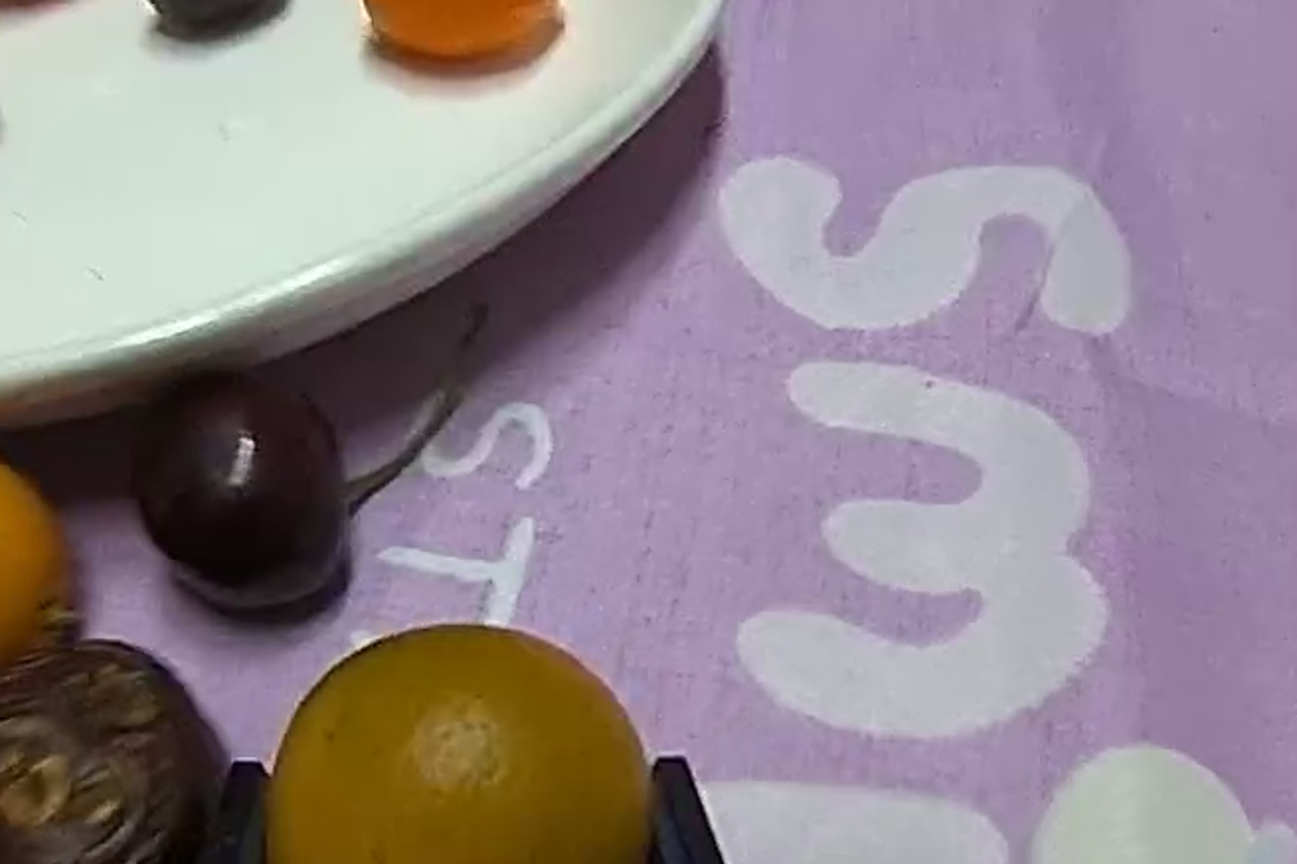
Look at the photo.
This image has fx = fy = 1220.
Question: If a hand at the photo's centre reaches for the dark plum, does it go left or right?
Answer: left

Question: Of two statements, 'the dark plum is left of the centre' and 'the dark plum is right of the centre', which is false, the first or the second?
Answer: the second

